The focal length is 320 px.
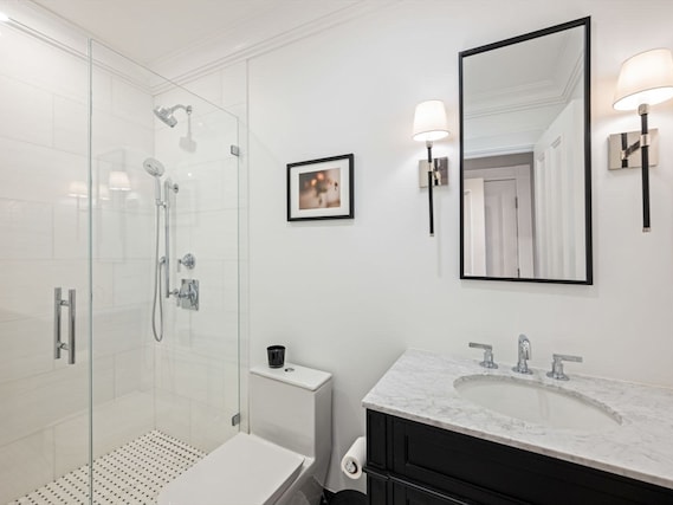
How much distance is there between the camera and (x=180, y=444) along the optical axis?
5.96 feet

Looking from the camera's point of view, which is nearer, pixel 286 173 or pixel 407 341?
pixel 407 341

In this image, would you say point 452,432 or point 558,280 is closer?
point 452,432

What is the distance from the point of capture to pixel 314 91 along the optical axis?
1711 millimetres

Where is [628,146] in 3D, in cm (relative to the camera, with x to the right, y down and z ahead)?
(100, -36, 114)

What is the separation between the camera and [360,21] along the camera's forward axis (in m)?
1.59

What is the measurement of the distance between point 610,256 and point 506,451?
0.80 metres

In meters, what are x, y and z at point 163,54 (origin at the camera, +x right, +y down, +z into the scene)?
(-1.18, -1.34, 2.10)

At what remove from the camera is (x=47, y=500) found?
4.88 feet

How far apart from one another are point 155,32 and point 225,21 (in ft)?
1.52

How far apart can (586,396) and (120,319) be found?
2.10m

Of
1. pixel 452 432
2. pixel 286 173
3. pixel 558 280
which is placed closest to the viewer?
pixel 452 432

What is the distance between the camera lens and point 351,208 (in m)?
1.60

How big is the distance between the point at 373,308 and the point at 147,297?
1.32 metres

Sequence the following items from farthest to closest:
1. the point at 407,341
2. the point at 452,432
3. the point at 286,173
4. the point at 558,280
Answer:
1. the point at 286,173
2. the point at 407,341
3. the point at 558,280
4. the point at 452,432

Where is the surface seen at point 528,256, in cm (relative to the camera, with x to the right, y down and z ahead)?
(75, 1, 129)

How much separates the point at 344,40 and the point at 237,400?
2.10 meters

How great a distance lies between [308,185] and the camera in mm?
1716

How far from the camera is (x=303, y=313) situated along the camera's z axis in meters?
1.74

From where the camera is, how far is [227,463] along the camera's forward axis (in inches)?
54.6

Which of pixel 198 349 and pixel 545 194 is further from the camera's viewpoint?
pixel 198 349

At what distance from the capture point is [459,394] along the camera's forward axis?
1156mm

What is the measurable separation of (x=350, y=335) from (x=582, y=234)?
3.41ft
